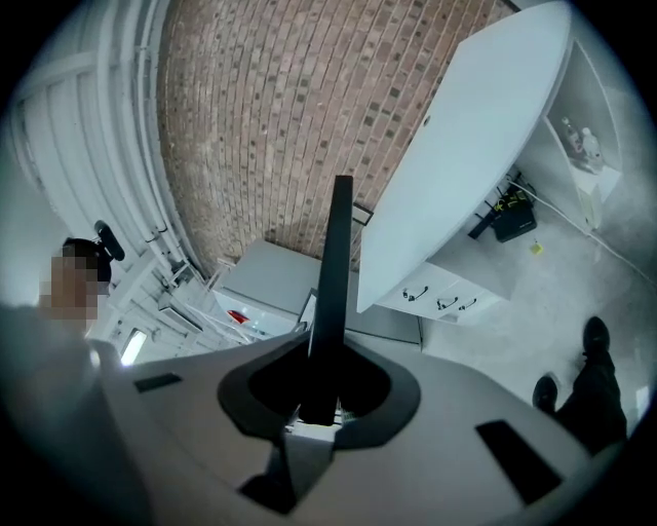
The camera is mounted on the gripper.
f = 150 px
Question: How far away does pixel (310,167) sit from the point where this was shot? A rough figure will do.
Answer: 82cm

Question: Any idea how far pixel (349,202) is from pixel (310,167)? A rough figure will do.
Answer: 87cm

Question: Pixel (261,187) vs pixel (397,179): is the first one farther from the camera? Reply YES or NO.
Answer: YES

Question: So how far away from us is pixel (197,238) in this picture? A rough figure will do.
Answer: 156cm

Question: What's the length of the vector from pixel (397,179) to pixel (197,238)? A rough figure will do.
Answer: 210cm

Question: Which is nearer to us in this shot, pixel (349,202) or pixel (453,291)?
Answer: pixel (349,202)

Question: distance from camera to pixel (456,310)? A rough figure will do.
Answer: 68cm

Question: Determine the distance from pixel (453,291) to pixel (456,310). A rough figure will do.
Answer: 29cm

